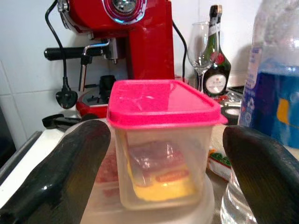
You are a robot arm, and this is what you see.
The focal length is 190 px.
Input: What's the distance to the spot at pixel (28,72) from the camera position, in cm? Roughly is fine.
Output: Roughly 52 cm
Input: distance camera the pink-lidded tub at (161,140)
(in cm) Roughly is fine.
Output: Roughly 11 cm
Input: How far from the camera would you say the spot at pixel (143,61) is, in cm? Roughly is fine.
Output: Roughly 38 cm
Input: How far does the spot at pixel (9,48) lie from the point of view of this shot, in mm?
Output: Roughly 499 mm
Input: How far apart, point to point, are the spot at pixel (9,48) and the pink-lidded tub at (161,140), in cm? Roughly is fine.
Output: Roughly 57 cm
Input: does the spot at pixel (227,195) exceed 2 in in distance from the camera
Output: Yep
